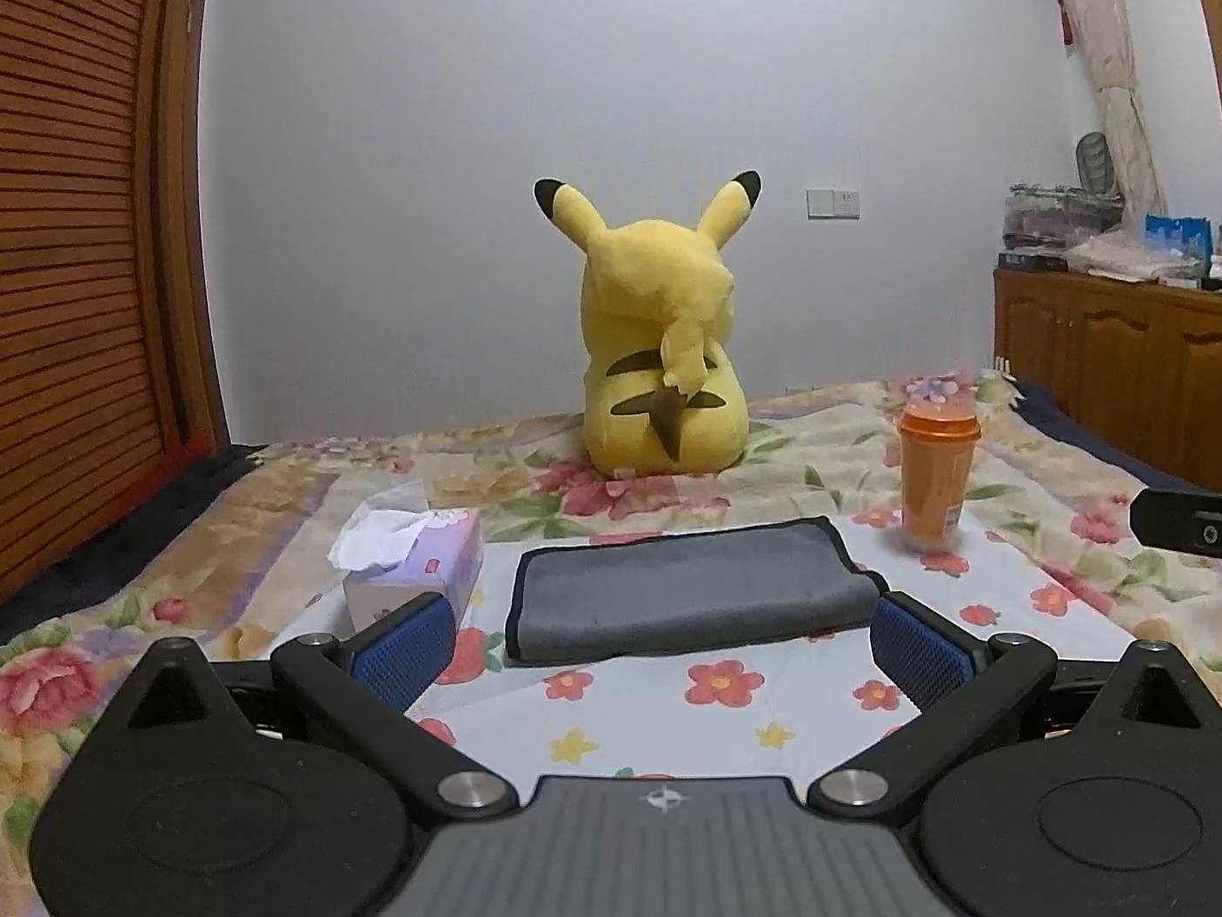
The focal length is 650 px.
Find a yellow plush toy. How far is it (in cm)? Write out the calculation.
Pixel: (663, 398)
Edges: (649, 220), (659, 472)
Apparent size = sqrt((659 - 649)^2 + (472 - 220)^2) = 252 px
True size ≈ 34.8 cm
Distance from the camera = focal length * true size / apparent size = 650 * 34.8 / 252 = 89.8 cm
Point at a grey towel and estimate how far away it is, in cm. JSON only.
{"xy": [789, 578], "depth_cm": 54.5}
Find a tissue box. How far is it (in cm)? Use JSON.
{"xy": [446, 554], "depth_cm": 50.6}
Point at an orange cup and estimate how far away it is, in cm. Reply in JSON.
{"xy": [939, 437], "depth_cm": 55.1}
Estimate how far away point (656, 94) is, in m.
1.657
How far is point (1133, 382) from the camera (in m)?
1.335
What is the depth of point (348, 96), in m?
1.525
